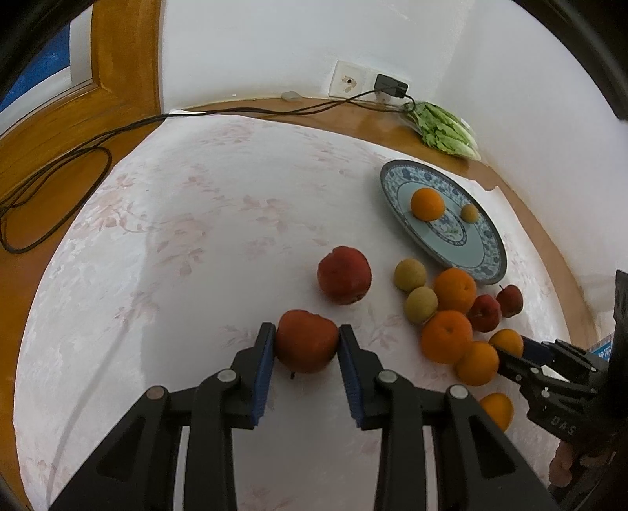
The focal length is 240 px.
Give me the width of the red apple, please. ~3cm.
